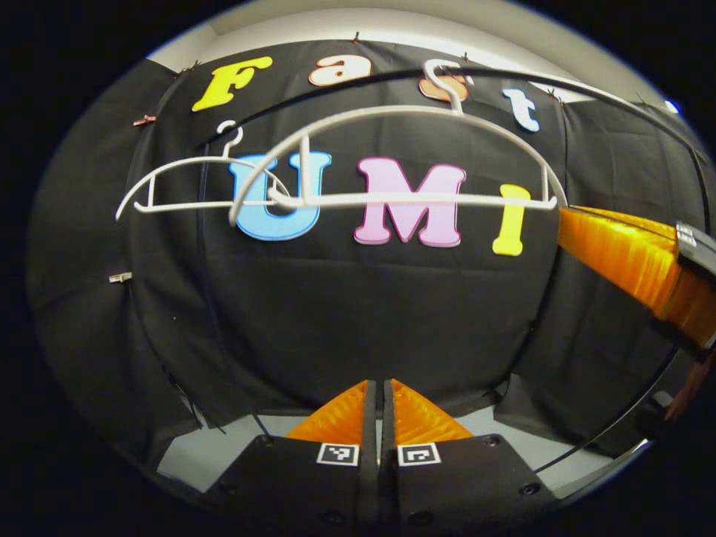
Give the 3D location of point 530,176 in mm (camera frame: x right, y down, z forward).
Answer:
(603, -380, 623)

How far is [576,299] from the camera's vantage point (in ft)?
2.18

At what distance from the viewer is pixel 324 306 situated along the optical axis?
0.65 metres

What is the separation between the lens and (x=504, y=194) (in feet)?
2.01

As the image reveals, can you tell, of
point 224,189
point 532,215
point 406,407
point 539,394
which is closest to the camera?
point 406,407

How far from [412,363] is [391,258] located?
0.44 meters

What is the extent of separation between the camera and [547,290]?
2.509 ft

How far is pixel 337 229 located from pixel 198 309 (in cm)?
60.0

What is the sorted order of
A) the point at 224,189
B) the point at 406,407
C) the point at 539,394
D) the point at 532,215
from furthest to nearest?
1. the point at 539,394
2. the point at 532,215
3. the point at 224,189
4. the point at 406,407

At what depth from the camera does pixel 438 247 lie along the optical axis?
62.5cm

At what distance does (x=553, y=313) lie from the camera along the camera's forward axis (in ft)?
2.44

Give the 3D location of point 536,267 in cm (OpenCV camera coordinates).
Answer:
(66.7, -0.8, 71.3)

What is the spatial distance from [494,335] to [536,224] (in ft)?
1.66

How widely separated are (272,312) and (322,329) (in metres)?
0.16

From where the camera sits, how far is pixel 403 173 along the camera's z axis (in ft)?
1.88

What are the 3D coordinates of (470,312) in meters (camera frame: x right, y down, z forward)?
(0.372, 0.165, 0.714)

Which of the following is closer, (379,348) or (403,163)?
(403,163)

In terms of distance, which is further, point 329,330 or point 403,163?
point 329,330

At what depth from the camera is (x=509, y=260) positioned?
677 millimetres

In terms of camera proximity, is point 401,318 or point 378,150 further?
point 401,318

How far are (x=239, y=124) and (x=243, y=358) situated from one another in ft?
2.55

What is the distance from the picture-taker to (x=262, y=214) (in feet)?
1.86

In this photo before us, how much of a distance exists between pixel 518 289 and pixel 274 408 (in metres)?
1.15
